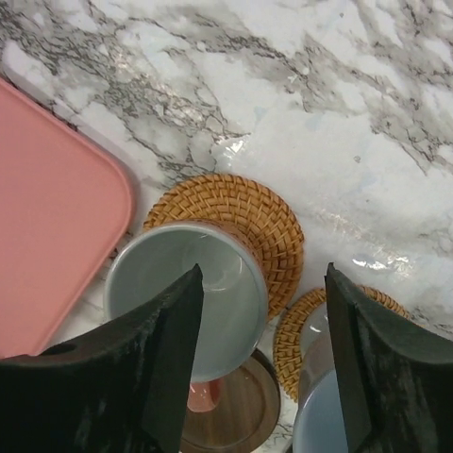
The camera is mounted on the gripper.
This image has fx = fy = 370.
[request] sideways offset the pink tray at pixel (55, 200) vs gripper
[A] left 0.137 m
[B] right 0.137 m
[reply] A
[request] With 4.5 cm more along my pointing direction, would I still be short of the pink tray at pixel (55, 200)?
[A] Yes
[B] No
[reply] A
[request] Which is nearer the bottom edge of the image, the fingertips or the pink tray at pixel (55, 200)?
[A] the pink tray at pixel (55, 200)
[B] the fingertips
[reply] B
